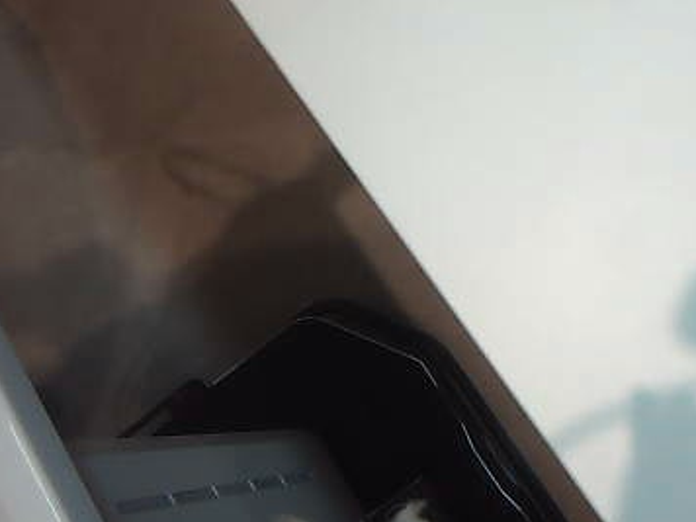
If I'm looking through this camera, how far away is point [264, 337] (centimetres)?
Its depth is about 125.9 cm.
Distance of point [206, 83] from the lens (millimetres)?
About 1334 mm from the camera.
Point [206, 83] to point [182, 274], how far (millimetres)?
Best guess: 285 mm.
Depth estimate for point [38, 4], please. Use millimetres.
I'd estimate 1463 mm.
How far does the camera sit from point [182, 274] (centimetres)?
132.0 cm.
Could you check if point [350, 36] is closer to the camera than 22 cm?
no
